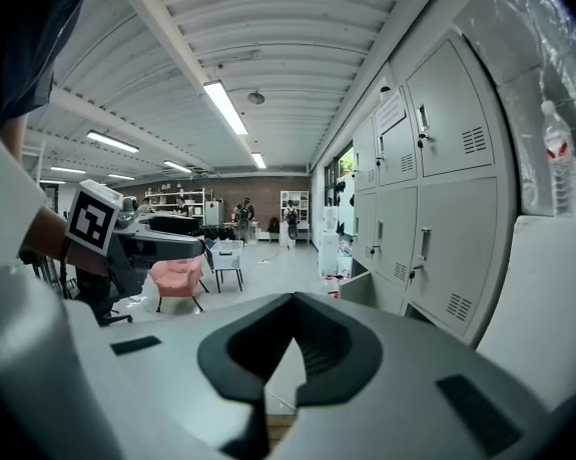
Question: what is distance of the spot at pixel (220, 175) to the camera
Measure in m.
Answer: 4.92

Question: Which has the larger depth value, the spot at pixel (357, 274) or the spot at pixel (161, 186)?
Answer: spot at pixel (161, 186)

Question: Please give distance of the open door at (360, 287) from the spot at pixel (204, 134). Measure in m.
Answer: 3.70

